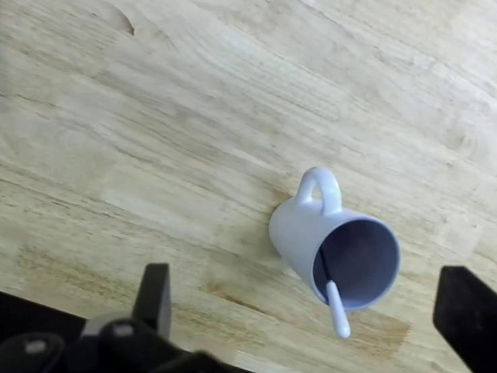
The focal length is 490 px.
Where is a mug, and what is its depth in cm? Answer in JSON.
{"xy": [299, 233], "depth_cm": 44.5}
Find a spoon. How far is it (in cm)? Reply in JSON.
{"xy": [338, 311], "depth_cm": 40.0}
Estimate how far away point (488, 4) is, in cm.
52.1
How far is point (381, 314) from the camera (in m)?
0.59
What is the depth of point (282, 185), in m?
0.52
